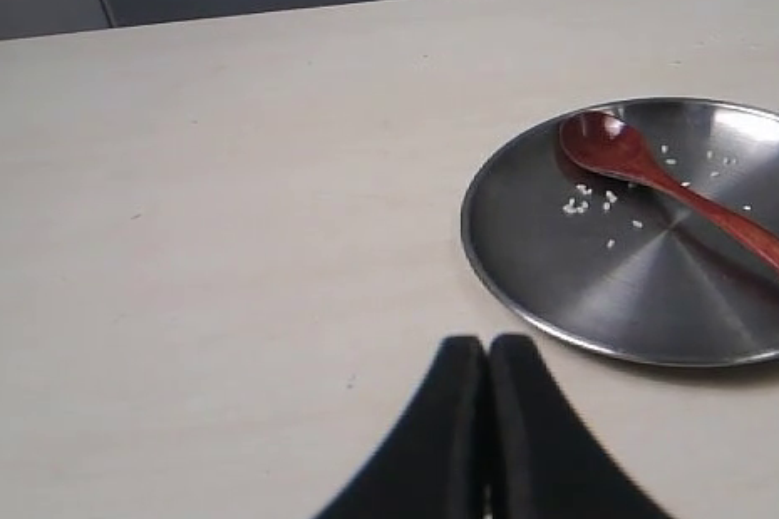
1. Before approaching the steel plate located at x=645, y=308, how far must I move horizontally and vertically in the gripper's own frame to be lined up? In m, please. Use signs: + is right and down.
[0.071, 0.105]
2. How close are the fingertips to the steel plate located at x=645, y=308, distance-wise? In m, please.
0.246
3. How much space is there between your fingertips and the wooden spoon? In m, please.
0.276
